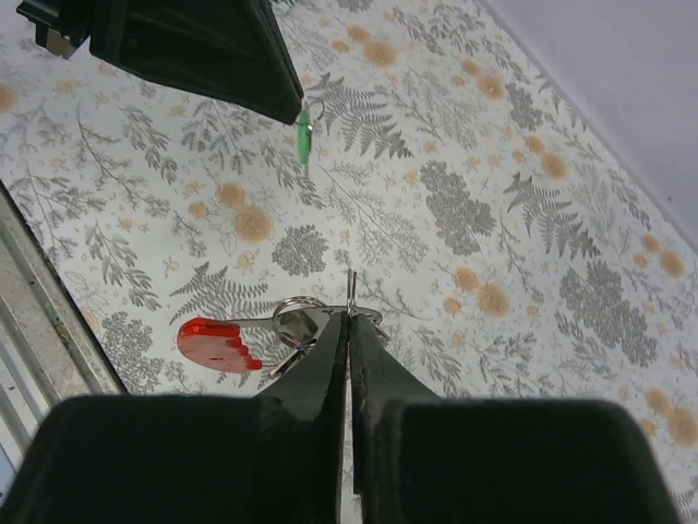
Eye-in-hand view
[INFO] point (175, 254) camera depth: 43cm
[INFO] depth of point (575, 280): 55cm
[INFO] point (363, 134) depth (from camera): 53cm
[INFO] depth to point (10, 280): 38cm
[INFO] point (48, 285) depth: 39cm
[INFO] farther one between point (86, 302) and point (249, 54): Point (86, 302)
